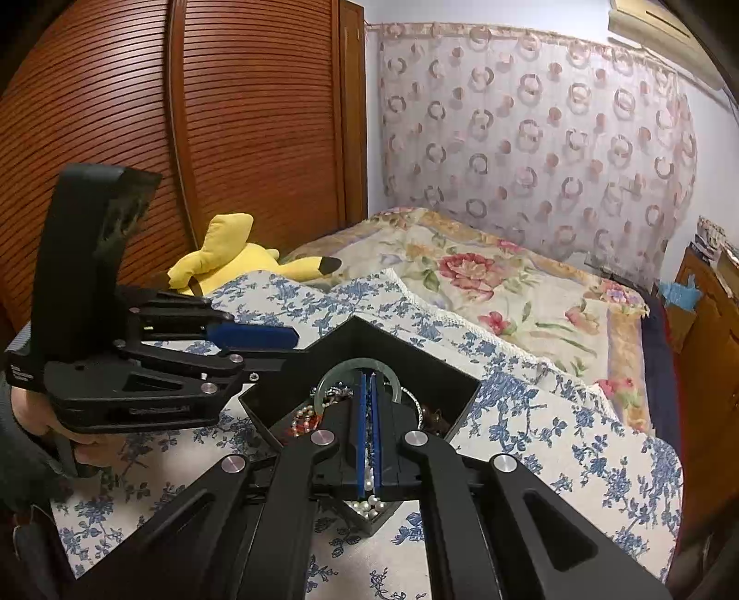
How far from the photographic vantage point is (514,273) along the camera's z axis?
97.3 centimetres

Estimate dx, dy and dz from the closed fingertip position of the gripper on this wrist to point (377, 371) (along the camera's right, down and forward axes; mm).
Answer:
(7, 15, 110)

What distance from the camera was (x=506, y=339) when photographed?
0.692 m

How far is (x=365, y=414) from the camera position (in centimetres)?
9.3

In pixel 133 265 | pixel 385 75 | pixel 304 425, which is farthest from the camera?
pixel 385 75

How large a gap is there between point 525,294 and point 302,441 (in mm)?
969

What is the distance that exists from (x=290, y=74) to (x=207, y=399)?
3.710 ft

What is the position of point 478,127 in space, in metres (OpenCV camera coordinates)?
(0.719, -1.195, 1.467)

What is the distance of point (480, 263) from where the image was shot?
102.3cm

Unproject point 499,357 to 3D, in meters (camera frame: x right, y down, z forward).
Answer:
(0.314, 0.111, 0.621)

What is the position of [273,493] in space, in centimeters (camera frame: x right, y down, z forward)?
(-2.3, 4.4, 5.5)

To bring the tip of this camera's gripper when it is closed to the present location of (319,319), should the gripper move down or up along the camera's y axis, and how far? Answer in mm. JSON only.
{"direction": "up", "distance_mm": 26}

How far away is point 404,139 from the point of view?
5.914 feet

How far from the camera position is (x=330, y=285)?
821mm

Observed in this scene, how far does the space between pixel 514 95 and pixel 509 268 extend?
1245 mm

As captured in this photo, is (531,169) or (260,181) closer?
(260,181)

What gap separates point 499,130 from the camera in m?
1.400

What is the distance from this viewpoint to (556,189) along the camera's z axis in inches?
54.46

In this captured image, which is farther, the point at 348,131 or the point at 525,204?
the point at 525,204

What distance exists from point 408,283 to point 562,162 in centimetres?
139.7

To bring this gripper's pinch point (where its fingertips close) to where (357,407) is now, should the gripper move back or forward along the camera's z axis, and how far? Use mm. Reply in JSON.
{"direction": "back", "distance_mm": 33}

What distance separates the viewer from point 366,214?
7.180 ft

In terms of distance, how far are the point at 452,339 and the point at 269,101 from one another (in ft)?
3.173

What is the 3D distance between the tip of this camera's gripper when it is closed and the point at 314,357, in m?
0.113

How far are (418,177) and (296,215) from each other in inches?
48.26

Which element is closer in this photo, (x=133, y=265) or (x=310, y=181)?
(x=133, y=265)

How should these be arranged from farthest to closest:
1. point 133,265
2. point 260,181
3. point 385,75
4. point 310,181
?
point 385,75
point 310,181
point 260,181
point 133,265
